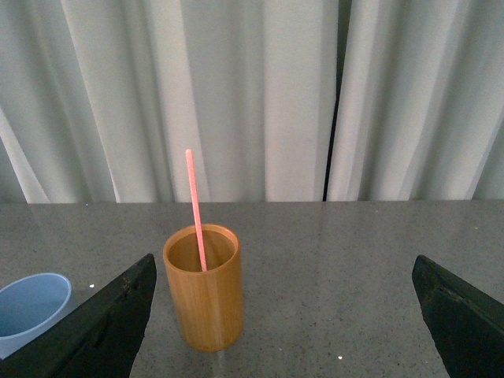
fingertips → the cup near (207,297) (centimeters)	23.6
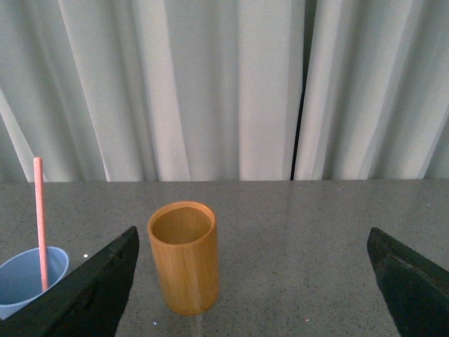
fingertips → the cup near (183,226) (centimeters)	28.5
